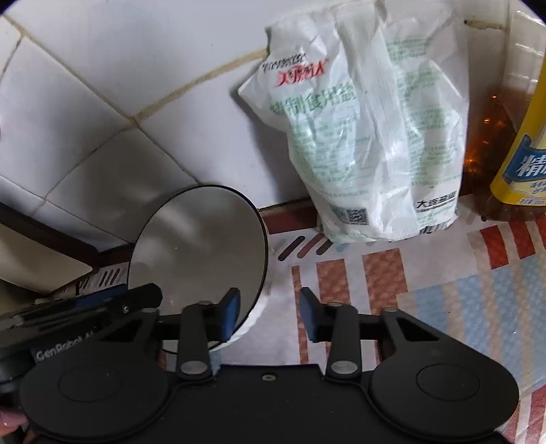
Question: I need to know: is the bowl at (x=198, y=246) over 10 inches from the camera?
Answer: No

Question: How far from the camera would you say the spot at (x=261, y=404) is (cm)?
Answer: Approximately 4.6 centimetres

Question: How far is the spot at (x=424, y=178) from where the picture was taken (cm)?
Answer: Approximately 12.6 centimetres

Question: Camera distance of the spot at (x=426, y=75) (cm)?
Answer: Approximately 9.1 centimetres

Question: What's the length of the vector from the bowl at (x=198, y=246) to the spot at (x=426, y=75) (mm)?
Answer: Approximately 191 millimetres

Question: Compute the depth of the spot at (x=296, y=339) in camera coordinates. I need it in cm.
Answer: Approximately 17.3 centimetres

